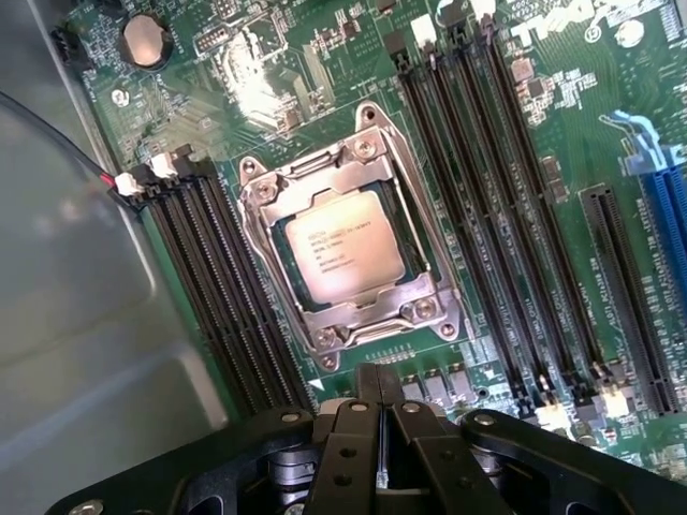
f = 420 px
- How far does the point at (438, 430) lie from the point of view of this shot? Reply in plain English.
- The camera is 9.8 centimetres from the point at (438, 430).
- What depth does the camera see the cpu @ (340, 245) at? Reply in plain English.
- Approximately 17.6 centimetres.
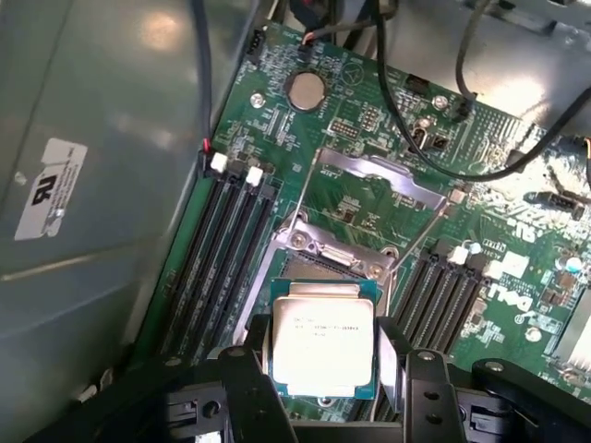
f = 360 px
- How far does the cpu @ (324, 341) lie from the point of view of this shot? Reply in plain English.
- The camera is 14.0 centimetres from the cpu @ (324, 341).
- What depth does the camera see the green board @ (369, 120) at? Reply in plain English.
- Approximately 20.5 centimetres.
